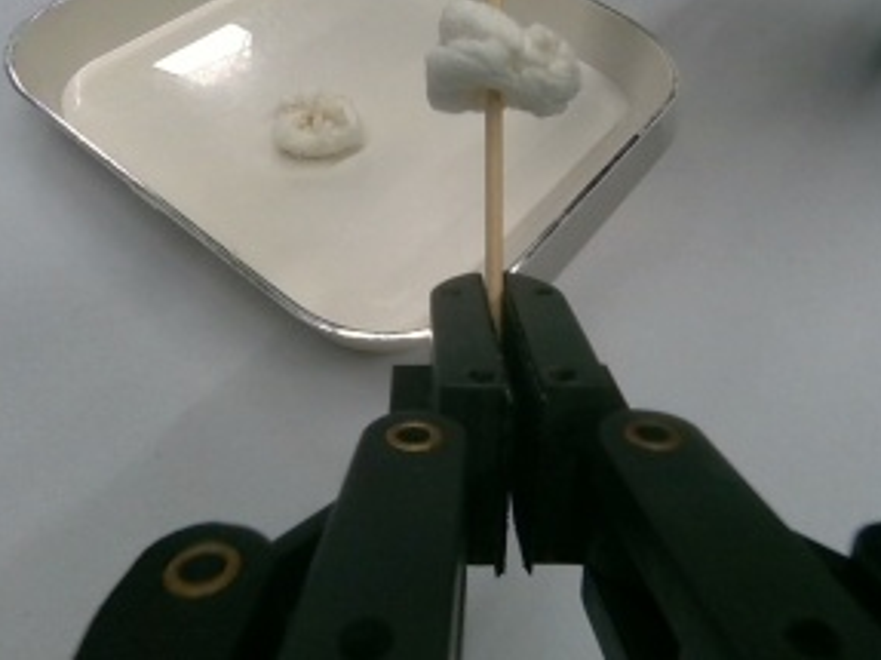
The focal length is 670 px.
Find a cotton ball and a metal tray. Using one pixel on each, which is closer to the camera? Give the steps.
Cotton ball: at (317, 130), depth ≈ 18.0 cm
Metal tray: at (274, 10), depth ≈ 22.2 cm
Comparison: 18.0 < 22.2
Closer to the camera: cotton ball
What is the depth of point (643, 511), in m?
0.06
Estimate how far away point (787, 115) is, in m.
0.23
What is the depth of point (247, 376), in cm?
15.0
